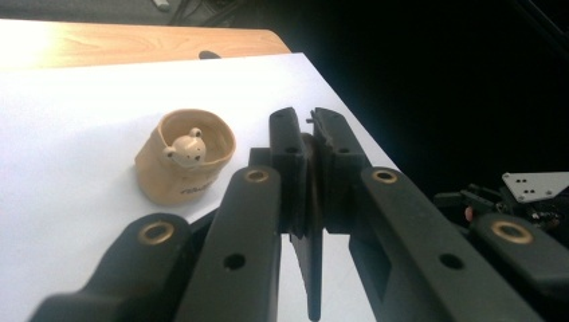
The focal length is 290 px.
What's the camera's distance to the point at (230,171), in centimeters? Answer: 37.6 cm
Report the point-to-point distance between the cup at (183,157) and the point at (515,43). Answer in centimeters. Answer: 112.3 cm
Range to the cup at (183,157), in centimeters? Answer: 23.6 cm
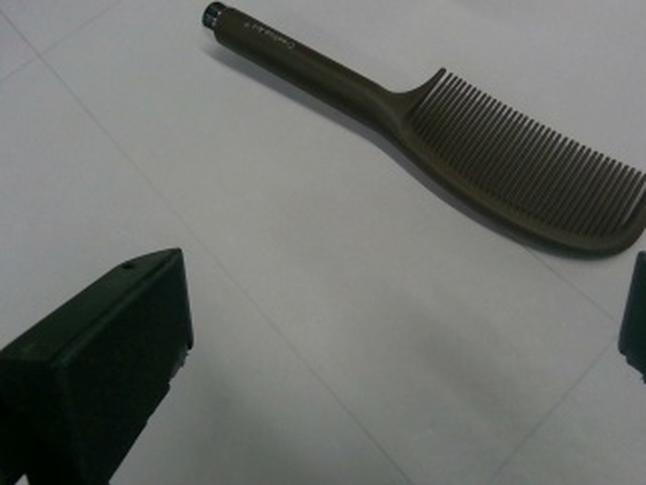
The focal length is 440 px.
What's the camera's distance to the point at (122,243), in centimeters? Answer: 20.2 cm
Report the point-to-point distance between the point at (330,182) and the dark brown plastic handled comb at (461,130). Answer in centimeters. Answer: 6.1 cm
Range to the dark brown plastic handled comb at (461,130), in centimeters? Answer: 18.3 cm
